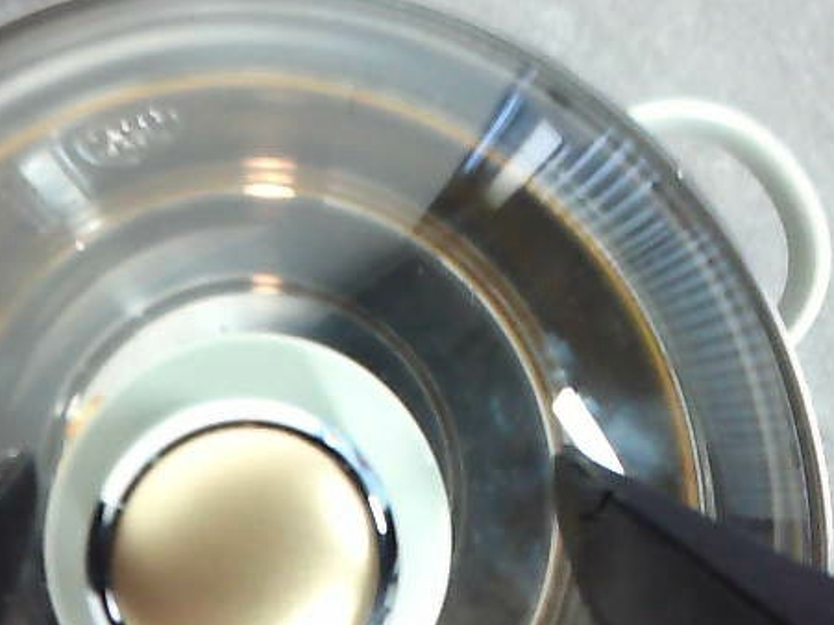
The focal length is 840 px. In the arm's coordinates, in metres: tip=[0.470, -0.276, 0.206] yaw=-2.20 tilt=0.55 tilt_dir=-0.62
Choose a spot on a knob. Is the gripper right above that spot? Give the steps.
Knob: pixel (241, 557)
Spot straight below the gripper: (296, 477)
Offset right in the image: about -0.009 m
Offset up in the image: about -0.011 m
Image right, in the arm's axes = (cos(yaw), sin(yaw)) = (cos(-2.20), sin(-2.20)) = (-0.589, -0.808)
Image up, in the arm's axes = (-sin(yaw), cos(yaw)) = (0.808, -0.589)
Move = offset right * image right + offset up * image up = -0.009 * (-0.589, -0.808) + (-0.011) * (0.808, -0.589) = (-0.004, 0.014) m
New position = tip + move = (0.470, -0.276) + (-0.004, 0.014) = (0.466, -0.262) m
Length of the move = sqrt((-0.004)^2 + 0.014^2) = 0.015 m
Lined up (within 0.02 m)? 0.015 < 0.02, so yes
